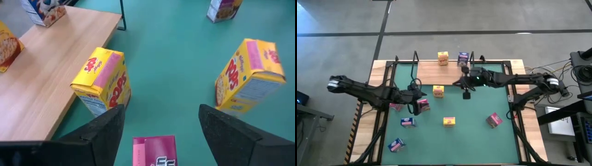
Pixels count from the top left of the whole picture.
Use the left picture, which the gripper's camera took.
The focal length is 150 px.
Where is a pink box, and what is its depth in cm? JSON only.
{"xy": [154, 151], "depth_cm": 13.7}
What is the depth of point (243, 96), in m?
0.221
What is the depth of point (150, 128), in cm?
27.1
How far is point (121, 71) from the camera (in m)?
0.217
